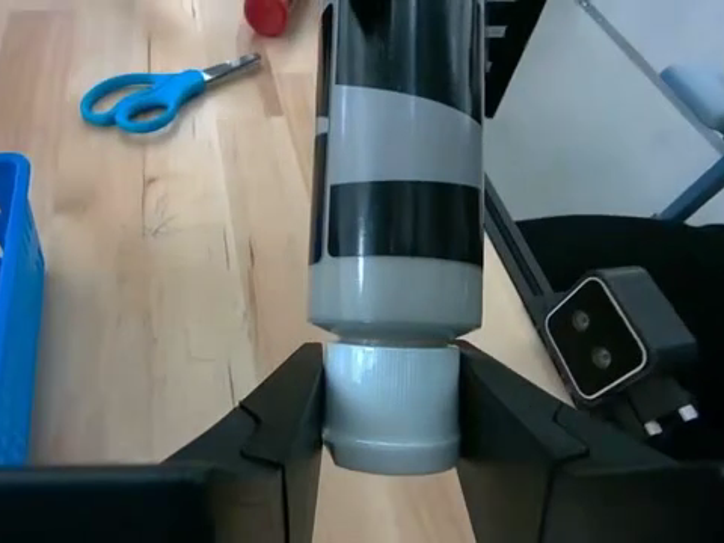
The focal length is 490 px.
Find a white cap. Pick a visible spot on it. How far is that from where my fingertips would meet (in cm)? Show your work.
Where the fingertips would meet: at (386, 361), depth: about 11.0 cm
White cap: at (391, 429), depth: about 8.1 cm
Forward = object depth - fingertip depth = 8.1 - 11.0 = -2.9 cm
Right of the fingertips: about -0.2 cm
Down from the fingertips: about 0.6 cm
Total distance = sqrt(forward^2 + right^2 + down^2) = sqrt((-2.9)^2 + (-0.2)^2 + 0.6^2) = 3.0 cm
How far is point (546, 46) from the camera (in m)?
2.10
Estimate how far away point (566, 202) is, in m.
1.52
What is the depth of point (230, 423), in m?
0.07
